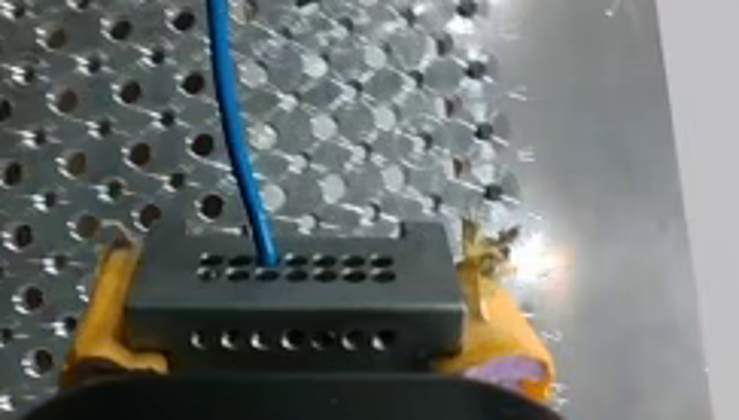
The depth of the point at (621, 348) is 0.309m.
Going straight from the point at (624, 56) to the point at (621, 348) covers 0.096m.
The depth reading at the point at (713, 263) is 0.336m.
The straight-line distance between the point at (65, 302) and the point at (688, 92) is 0.225m.
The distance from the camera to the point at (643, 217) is 0.309m.
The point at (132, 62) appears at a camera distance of 0.286m.
